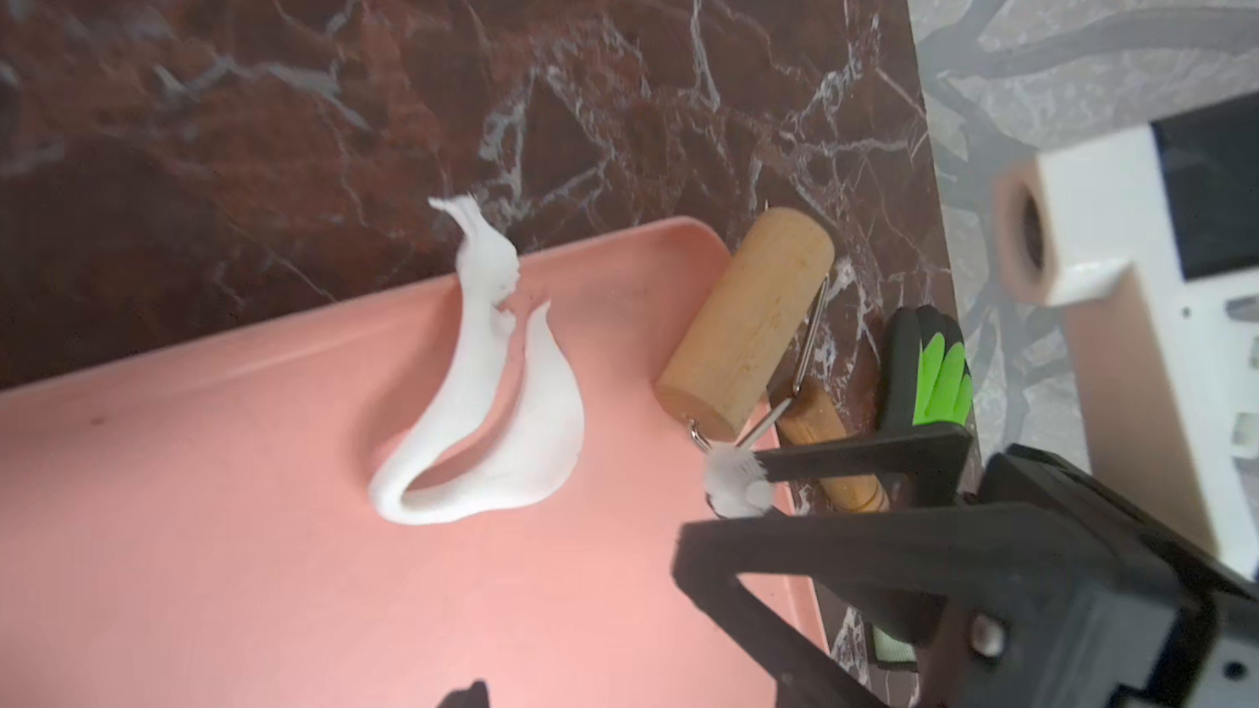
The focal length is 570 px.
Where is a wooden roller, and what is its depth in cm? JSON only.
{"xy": [714, 381], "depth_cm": 22.5}
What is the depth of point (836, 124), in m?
0.37
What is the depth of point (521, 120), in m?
0.22
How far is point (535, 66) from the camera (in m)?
0.22
